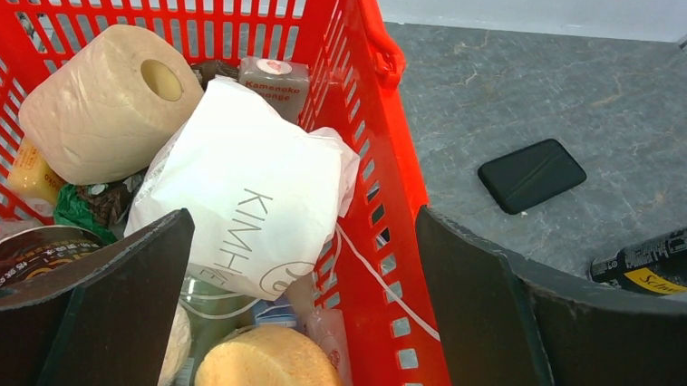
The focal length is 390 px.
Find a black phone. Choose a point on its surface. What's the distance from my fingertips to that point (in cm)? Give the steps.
Where the fingertips would meet: pixel (304, 218), depth ≈ 14.9 cm
Black phone: pixel (533, 173), depth ≈ 52.2 cm
Forward = object depth − fingertip depth = 52.2 − 14.9 = 37.3 cm
Right of the fingertips ≈ 30.2 cm
Down from the fingertips ≈ -1.3 cm
Distance = √(forward² + right² + down²) = √(37.3² + 30.2² + (-1.3)²) = 48.0 cm
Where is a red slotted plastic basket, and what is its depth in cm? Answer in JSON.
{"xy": [15, 7], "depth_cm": 31.9}
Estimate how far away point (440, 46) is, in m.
0.639
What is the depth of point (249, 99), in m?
0.239
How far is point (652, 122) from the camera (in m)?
0.633
